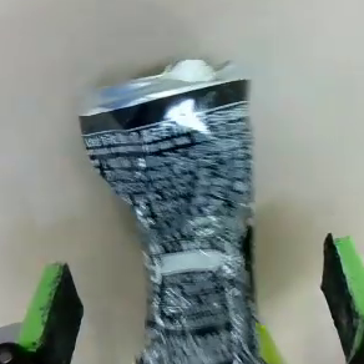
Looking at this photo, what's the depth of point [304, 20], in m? Approximately 0.163 m
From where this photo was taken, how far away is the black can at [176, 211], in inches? Approximately 5.1 in
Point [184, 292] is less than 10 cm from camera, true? No
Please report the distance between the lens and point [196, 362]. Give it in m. Approximately 0.144 m
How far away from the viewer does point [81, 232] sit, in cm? Approximately 17.5 cm
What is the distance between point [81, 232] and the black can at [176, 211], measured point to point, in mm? Approximately 61 mm
